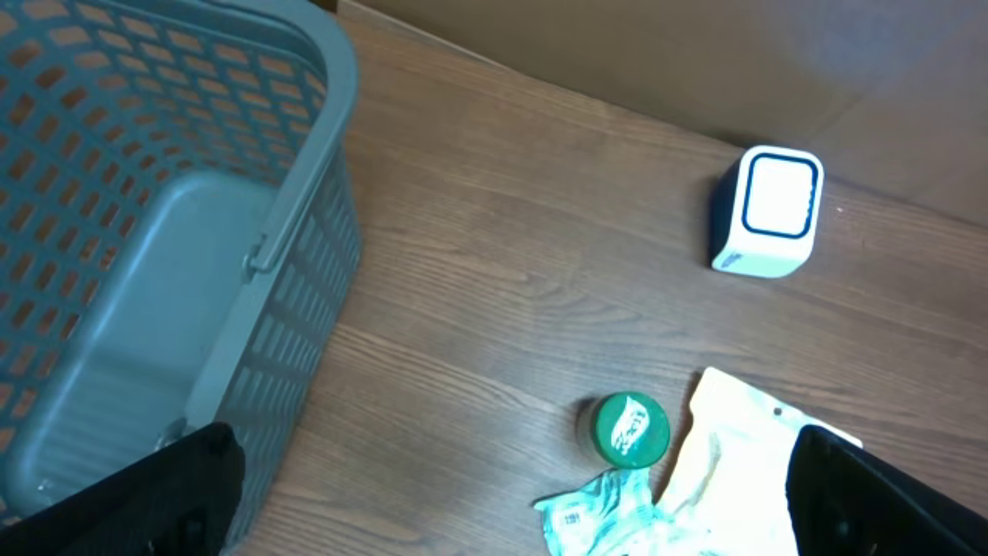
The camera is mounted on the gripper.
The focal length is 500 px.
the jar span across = 63 millimeters.
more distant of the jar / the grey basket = The grey basket.
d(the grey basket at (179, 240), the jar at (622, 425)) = 489 millimeters.
